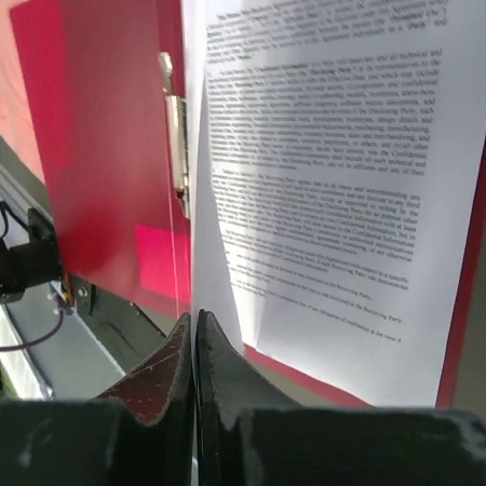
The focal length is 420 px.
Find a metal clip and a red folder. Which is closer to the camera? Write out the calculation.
Metal clip: pixel (176, 105), depth ~ 31.8 cm
Red folder: pixel (90, 53), depth ~ 39.9 cm
Depths: 31.8 < 39.9
Closer: metal clip
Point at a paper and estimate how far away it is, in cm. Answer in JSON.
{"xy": [349, 108], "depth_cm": 23.7}
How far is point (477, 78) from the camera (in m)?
0.189
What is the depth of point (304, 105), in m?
0.257
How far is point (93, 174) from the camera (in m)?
0.460
